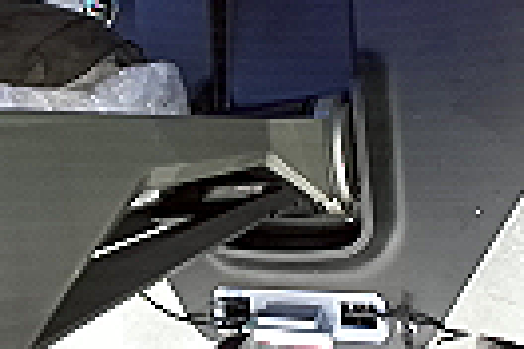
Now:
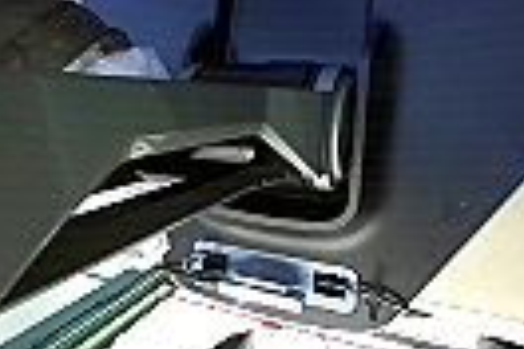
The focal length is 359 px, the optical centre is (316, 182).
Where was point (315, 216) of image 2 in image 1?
[331, 244]
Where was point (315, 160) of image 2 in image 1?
[324, 185]
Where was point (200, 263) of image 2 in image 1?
[222, 311]
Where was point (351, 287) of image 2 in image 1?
[380, 314]
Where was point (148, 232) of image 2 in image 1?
[167, 267]
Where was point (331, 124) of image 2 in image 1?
[334, 149]
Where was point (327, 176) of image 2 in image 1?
[338, 200]
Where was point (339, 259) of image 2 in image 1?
[363, 287]
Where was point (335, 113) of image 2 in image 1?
[336, 137]
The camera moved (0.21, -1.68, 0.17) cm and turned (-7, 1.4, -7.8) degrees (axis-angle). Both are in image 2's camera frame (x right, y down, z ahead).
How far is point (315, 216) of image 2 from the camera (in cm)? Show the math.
Same point in image 1: (331, 244)
Lens distortion: small
Without the rotation = (331, 244) rotated by (7, -1.4, 7.8) degrees = (317, 201)
Parallax in y = 201 − 216 = -15 px
Pixels from centre = 201 − 182 = 19 px
Depth = (focal length × move down − pixels from centre × move ahead) ÷ parallax = (359 × (-1.68) − 19 × 0.17) ÷ (-15) = (-603.12 − 3.23) ÷ (-15) = -606.35 ÷ (-15) = 40.4 cm
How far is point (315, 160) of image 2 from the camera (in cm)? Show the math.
Same point in image 1: (324, 185)
Lens distortion: small
Without the rotation = (324, 185) rotated by (7, -1.4, 7.8) degrees = (318, 142)
Parallax in y = 142 − 160 = -18 px
Pixels from centre = 142 − 182 = -40 px
Depth = (focal length × move down − pixels from centre × move ahead) ÷ parallax = (359 × (-1.68) − (-40) × 0.17) ÷ (-18) = (-603.12 − (-6.8)) ÷ (-18) = -596.32 ÷ (-18) = 33.1 cm
